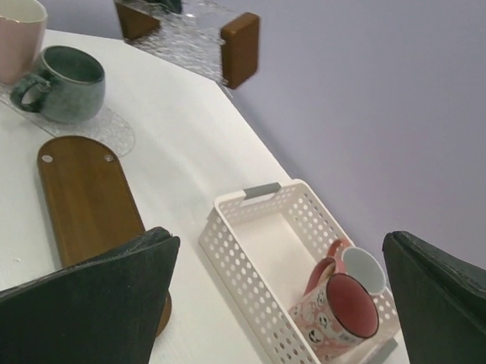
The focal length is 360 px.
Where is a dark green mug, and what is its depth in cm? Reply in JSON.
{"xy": [64, 83], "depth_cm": 48.0}
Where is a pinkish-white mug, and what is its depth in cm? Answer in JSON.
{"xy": [334, 314], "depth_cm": 41.9}
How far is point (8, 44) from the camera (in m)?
0.478
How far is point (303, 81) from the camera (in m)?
0.752
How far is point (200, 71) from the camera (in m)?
0.453
